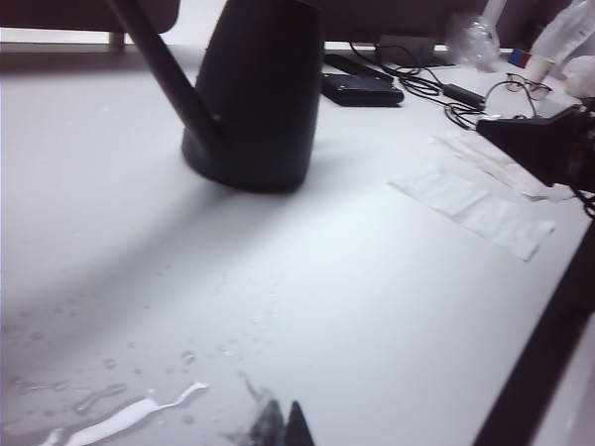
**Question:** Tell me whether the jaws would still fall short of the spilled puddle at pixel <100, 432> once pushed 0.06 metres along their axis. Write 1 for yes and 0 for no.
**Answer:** 1

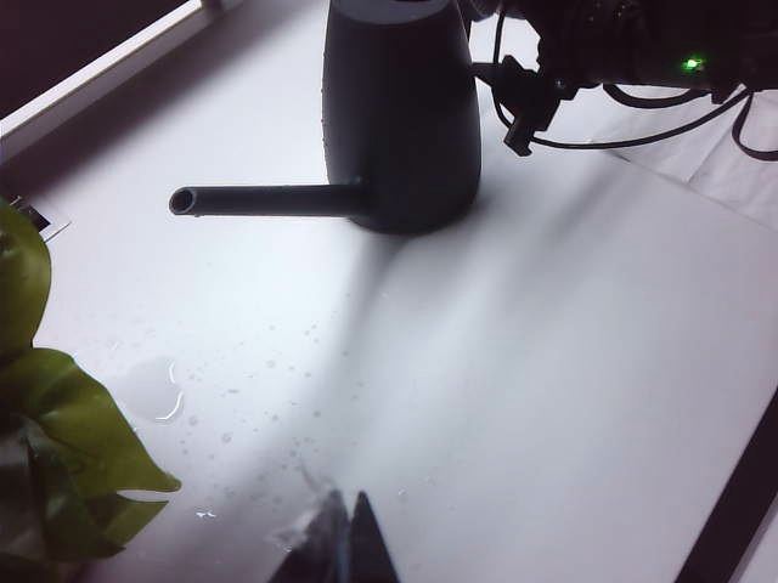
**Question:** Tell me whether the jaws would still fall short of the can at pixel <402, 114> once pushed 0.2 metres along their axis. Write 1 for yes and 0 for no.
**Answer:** 1

